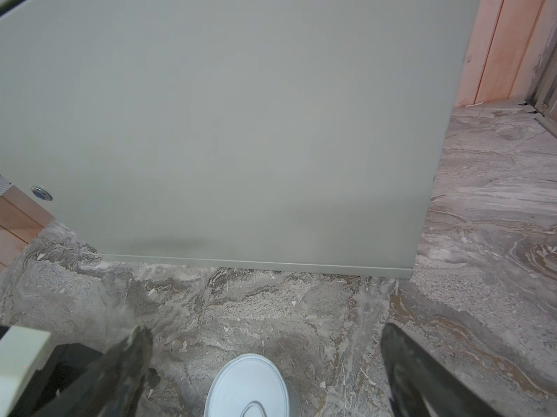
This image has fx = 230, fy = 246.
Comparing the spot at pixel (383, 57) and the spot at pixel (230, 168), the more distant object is the spot at pixel (230, 168).
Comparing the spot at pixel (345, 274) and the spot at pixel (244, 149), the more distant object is the spot at pixel (345, 274).
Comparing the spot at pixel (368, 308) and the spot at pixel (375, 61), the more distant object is the spot at pixel (368, 308).
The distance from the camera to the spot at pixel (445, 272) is 11.4 inches.
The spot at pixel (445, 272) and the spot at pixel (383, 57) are 10.0 inches apart.
